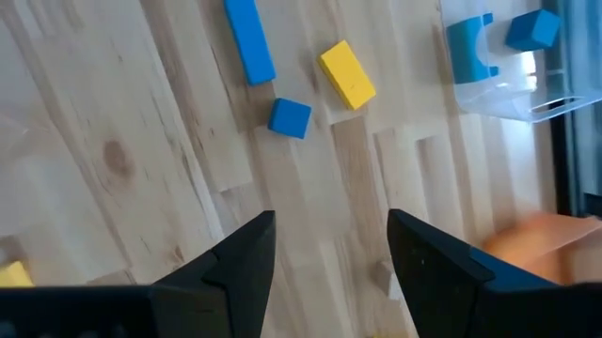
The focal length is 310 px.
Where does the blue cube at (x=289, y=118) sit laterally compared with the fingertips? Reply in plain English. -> 2.7 centimeters to the left or so.
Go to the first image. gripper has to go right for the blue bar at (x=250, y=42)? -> no
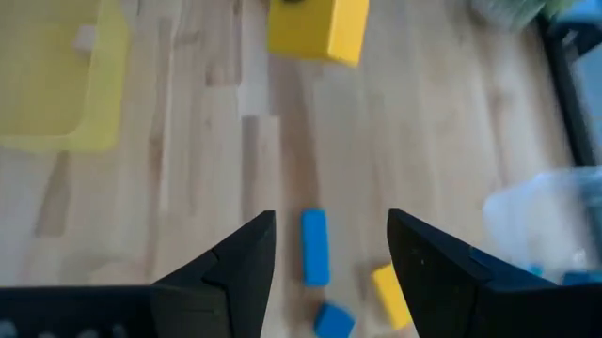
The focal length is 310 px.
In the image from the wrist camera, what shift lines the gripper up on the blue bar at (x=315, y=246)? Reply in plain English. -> 0.2 centimeters to the left and 13.0 centimeters down to line up with the blue bar at (x=315, y=246).
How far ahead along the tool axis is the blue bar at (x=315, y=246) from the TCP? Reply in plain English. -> Roughly 17.4 centimeters.
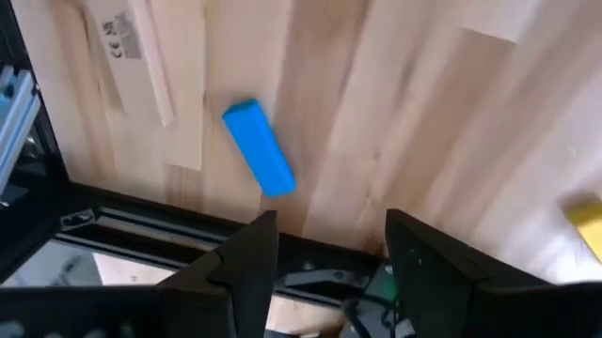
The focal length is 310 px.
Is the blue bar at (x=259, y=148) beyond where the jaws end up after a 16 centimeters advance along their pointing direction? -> no
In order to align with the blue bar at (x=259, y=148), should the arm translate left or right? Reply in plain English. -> My answer: left.
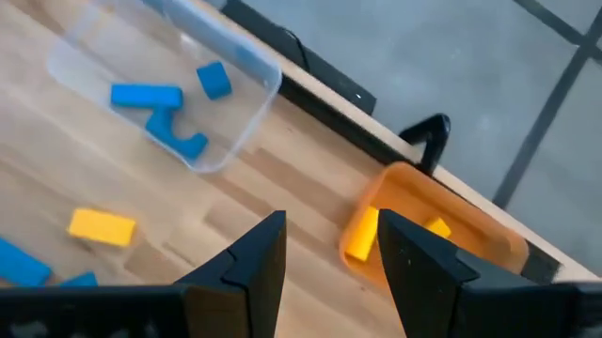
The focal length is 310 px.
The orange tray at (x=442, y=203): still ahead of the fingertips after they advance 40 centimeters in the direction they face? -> no
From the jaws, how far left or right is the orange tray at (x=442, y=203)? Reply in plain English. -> Probably 15.7 centimeters to the right.
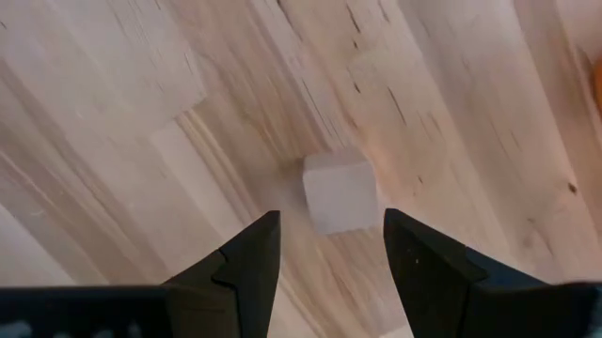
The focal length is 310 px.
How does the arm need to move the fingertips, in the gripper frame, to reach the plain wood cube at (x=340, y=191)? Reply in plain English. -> 0.3 centimeters to the right, 0.3 centimeters up and 1.9 centimeters forward to reach the plain wood cube at (x=340, y=191).
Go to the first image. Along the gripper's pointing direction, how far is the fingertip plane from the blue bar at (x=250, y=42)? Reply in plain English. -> About 19.1 centimeters, forward only.
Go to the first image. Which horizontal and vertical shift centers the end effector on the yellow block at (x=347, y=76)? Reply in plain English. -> Approximately 2.8 centimeters to the right and 3.7 centimeters up.
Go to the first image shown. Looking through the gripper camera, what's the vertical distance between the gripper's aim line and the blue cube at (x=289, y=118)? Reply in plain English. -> That's 0.3 centimeters up, gripper frame.
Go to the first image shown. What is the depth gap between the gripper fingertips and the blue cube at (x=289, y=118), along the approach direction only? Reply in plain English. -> Roughly 17.5 centimeters.
